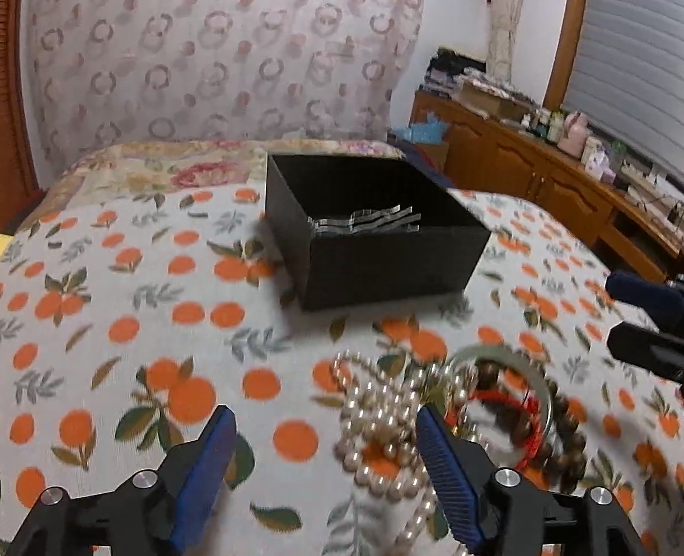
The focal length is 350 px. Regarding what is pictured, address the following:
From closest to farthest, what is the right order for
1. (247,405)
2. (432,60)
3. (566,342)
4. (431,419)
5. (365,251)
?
(431,419), (247,405), (365,251), (566,342), (432,60)

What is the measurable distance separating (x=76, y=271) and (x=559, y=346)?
0.376 metres

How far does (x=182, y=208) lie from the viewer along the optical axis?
0.947ft

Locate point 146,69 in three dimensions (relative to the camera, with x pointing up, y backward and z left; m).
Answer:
(1.203, -1.422, 1.038)

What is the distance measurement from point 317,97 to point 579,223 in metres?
1.599

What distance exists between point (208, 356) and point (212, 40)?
2.001 meters

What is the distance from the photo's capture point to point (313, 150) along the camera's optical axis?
4.268ft

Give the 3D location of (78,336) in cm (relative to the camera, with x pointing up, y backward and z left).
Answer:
(-3.0, -16.2, 15.9)

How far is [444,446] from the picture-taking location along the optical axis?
0.291 feet

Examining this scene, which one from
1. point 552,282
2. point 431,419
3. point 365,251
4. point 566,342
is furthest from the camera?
point 552,282

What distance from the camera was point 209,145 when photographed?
1.228 m

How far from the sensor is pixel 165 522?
5.4cm

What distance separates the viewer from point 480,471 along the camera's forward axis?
0.075 meters

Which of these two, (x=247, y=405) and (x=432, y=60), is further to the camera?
(x=432, y=60)

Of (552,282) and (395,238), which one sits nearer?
(395,238)

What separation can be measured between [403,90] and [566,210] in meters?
1.384

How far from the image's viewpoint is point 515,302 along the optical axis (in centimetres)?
25.9

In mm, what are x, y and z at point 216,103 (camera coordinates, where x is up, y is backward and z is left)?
(1040, -1728, 705)

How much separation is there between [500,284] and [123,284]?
295 mm

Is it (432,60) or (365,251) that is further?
(432,60)

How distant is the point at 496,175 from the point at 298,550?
1.812m

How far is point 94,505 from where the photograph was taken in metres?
0.053

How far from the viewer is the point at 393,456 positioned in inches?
5.67
